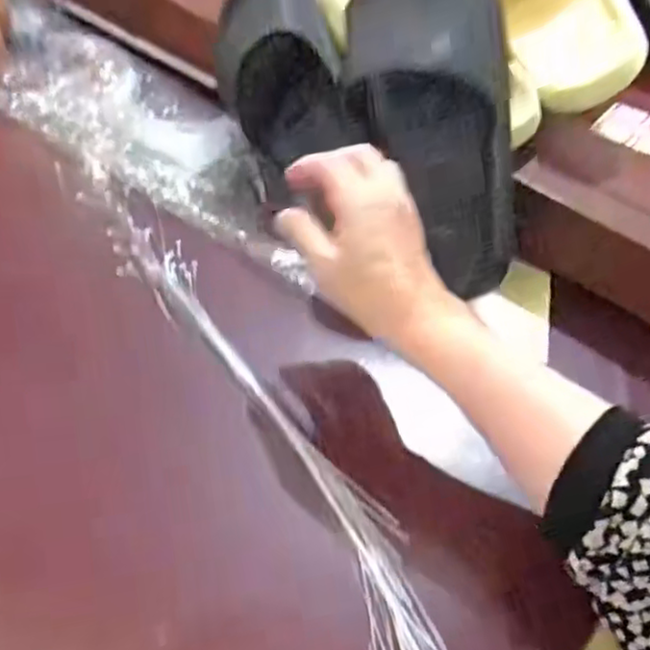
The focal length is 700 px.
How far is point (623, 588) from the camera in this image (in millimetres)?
332

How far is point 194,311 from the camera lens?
0.536 m

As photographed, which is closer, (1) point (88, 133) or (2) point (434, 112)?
(2) point (434, 112)

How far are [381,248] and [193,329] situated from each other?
194 mm

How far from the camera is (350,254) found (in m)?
0.402

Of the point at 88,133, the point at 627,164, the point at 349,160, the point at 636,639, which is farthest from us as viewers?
the point at 88,133

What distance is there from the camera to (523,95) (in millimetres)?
540

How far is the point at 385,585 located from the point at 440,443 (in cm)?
18.7

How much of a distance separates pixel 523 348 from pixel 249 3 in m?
0.364

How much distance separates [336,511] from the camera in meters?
0.427

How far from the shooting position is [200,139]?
0.668 meters

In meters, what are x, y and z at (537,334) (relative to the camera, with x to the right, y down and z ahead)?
(0.167, 0.008, 0.541)

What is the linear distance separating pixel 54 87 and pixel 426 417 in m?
0.484

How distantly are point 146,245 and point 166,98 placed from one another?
20.5 cm

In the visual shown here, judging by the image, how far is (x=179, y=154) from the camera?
2.149 ft

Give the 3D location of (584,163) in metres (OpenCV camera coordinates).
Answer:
(0.207, -0.128, 0.559)

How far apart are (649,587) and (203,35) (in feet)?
2.040

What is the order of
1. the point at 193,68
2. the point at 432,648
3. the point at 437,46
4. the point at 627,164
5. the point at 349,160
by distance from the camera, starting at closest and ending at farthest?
the point at 432,648 → the point at 349,160 → the point at 437,46 → the point at 627,164 → the point at 193,68

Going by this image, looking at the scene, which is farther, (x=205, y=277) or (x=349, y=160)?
(x=205, y=277)

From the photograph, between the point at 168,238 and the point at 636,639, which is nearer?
the point at 636,639

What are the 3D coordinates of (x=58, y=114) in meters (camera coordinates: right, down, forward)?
(-0.247, -0.194, 0.689)

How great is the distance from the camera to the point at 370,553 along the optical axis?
0.408m

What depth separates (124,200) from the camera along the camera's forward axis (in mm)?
621
